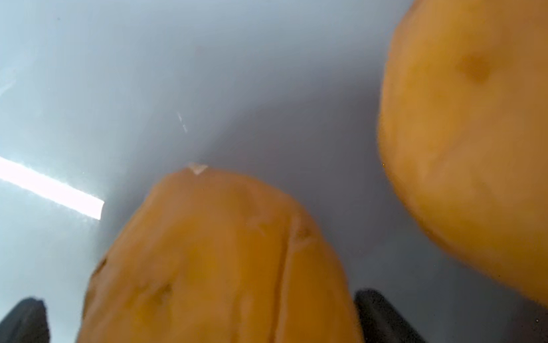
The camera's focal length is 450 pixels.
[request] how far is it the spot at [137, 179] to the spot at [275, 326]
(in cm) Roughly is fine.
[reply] 5 cm
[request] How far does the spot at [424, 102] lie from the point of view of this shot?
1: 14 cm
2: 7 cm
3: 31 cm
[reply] 2
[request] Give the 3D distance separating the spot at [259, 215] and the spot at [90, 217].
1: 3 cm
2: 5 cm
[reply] 2
